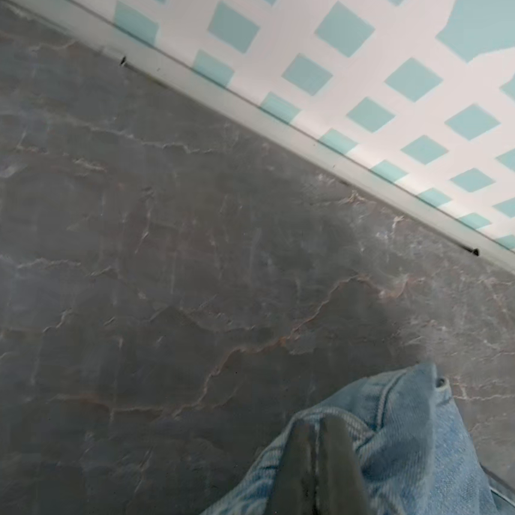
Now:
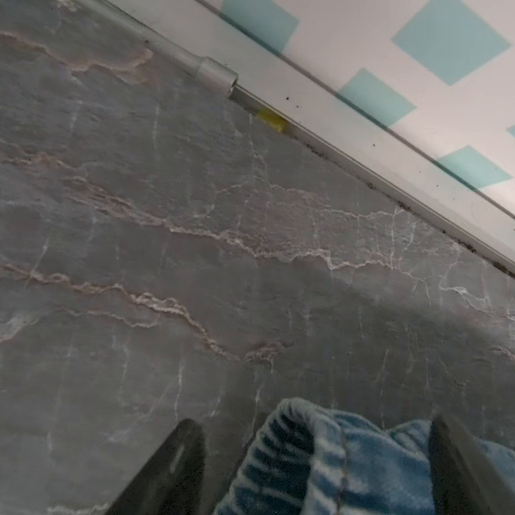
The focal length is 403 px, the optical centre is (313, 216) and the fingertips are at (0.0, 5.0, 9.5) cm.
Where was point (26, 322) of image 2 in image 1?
[16, 169]
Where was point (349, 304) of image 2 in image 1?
[200, 171]
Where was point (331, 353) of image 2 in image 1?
[191, 195]
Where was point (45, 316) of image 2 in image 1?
[26, 167]
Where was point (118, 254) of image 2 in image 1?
[64, 139]
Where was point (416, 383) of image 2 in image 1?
[245, 214]
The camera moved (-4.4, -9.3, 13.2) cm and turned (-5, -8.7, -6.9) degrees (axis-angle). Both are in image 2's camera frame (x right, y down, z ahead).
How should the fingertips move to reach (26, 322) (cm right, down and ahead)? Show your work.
Same point in image 1: (16, 169)
Lens distortion: small
With the camera's turn undone = (16, 169) rotated by (5, 8.7, 6.9) degrees = (106, 109)
Shift in y = 109 − 322 = -213 px
Pixels from centre = 109 − 216 = -107 px
Depth = (focal length × move down − pixels from centre × move ahead) ÷ shift = (403 × (-9.3) − (-107) × 13.2) ÷ (-213) = (-3747.9 − (-1412.4)) ÷ (-213) = -2335.5 ÷ (-213) = 11.0 cm
Right of the camera ≈ -7.9 cm
Down from the camera ≈ 2.7 cm
Offset = (right, down, depth) − fingertips = (-7.9, 2.7, 11.0) − (0.0, 5.0, 9.5) = (-7.9, -2.3, 1.5) cm
Between the fingers? no
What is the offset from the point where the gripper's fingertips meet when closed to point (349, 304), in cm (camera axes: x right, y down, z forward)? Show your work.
Same point in image 1: (200, 171)
Lens distortion: small
With the camera's turn undone = (200, 171) rotated by (5, 8.7, 6.9) degrees = (271, 127)
Shift in y = 127 − 304 = -177 px
Pixels from centre = 127 − 216 = -89 px
Depth = (focal length × move down − pixels from centre × move ahead) ÷ shift = (403 × (-9.3) − (-89) × 13.2) ÷ (-177) = (-3747.9 − (-1174.8)) ÷ (-177) = -2573.1 ÷ (-177) = 14.5 cm
Right of the camera ≈ 1.3 cm
Down from the camera ≈ 3.0 cm
Offset = (right, down, depth) − fingertips = (1.3, 3.0, 14.5) − (0.0, 5.0, 9.5) = (1.3, -2.0, 5.0) cm
Between the fingers? no
